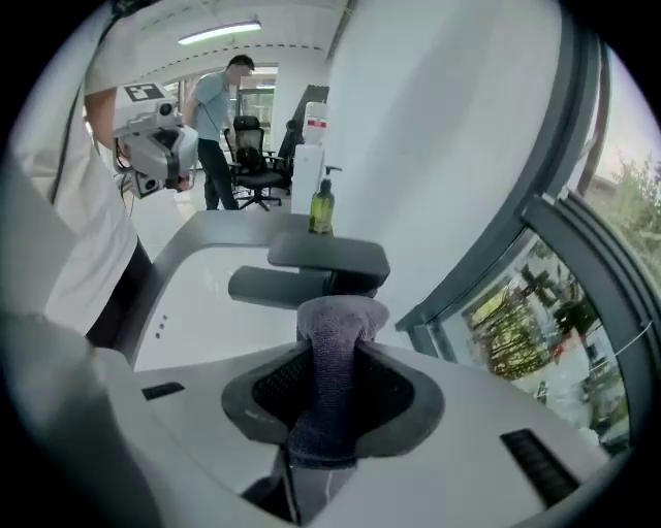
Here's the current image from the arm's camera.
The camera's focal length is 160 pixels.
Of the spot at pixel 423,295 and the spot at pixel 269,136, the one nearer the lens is the spot at pixel 423,295.
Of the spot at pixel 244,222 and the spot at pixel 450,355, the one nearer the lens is the spot at pixel 244,222.
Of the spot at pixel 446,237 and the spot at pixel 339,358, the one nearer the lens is the spot at pixel 339,358.
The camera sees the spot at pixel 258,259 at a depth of 0.361 m.
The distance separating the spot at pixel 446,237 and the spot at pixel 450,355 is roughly 0.548 m.
